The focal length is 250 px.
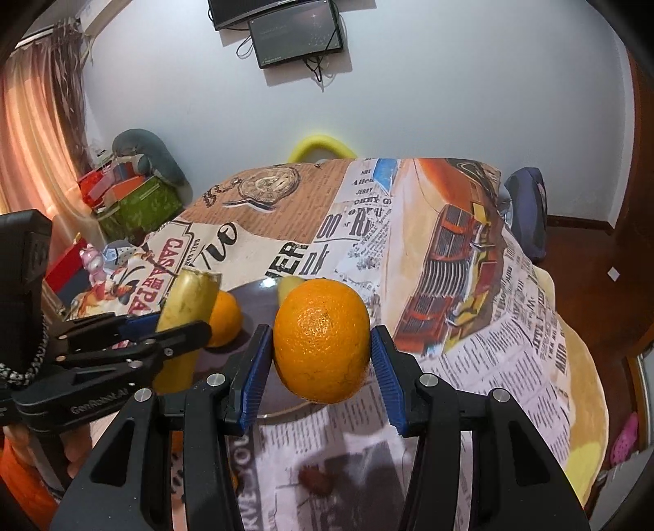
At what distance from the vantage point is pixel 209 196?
19.96 inches

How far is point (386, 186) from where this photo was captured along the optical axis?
411mm

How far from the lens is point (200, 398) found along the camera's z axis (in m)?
0.07

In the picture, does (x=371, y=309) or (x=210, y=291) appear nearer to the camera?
(x=210, y=291)

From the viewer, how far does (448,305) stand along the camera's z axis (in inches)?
9.87

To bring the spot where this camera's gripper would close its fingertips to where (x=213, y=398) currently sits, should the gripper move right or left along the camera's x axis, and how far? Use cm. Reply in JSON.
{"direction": "left", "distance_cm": 3.4}

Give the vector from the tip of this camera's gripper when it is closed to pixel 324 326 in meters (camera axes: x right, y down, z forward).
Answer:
(0.001, -0.013, -0.025)

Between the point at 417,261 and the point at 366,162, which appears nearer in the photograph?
the point at 417,261

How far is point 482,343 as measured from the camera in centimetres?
20.2

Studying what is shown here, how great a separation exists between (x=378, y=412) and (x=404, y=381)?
13.8cm

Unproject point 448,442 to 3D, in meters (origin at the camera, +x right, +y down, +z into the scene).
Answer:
(0.033, 0.044, 0.048)

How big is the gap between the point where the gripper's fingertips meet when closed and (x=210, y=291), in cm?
9.1

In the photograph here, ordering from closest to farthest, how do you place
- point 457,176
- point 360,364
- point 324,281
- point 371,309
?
point 360,364
point 324,281
point 371,309
point 457,176

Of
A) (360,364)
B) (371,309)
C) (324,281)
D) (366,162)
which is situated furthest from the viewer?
(366,162)

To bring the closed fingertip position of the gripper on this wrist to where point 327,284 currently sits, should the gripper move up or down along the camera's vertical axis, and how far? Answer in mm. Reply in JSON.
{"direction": "up", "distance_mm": 30}

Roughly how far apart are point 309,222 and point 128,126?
5.649 feet

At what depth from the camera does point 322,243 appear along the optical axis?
0.38 meters

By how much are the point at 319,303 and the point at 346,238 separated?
10.23 inches

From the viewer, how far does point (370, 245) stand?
345mm

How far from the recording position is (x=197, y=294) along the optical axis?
16.1cm

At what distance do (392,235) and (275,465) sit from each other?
30.6 cm

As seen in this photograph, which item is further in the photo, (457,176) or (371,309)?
(457,176)

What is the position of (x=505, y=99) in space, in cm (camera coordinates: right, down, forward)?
(87.3, -80.5, 73.4)

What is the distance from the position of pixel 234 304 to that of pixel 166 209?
1484mm

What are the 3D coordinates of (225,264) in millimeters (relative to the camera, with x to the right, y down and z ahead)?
(-148, -10, 381)

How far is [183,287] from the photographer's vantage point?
15.8cm

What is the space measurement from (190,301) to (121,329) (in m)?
0.06
